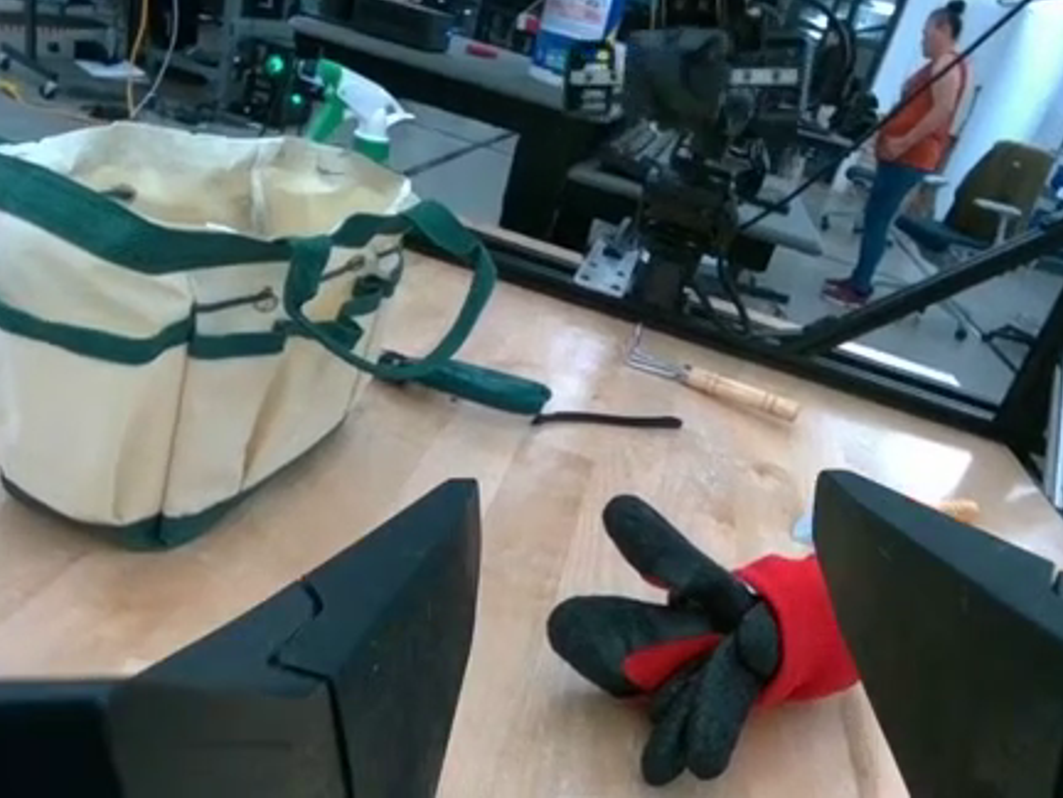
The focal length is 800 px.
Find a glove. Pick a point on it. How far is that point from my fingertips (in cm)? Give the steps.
Where the fingertips would meet: at (641, 502), depth ~ 11.0 cm
Glove: at (727, 651), depth ~ 29.8 cm
Ahead = object depth - fingertip depth = 29.8 - 11.0 = 18.8 cm
Right of the fingertips ~ 5.0 cm
Down from the fingertips ~ 8.9 cm
Straight-line distance = sqrt(ahead**2 + right**2 + down**2) = sqrt(18.8**2 + 5.0**2 + 8.9**2) = 21.4 cm
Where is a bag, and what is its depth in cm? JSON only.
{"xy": [180, 264], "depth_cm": 28.0}
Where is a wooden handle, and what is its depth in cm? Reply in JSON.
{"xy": [712, 382], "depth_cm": 64.9}
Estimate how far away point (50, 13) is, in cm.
421.6
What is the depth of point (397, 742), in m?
0.073
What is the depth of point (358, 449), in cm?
44.0
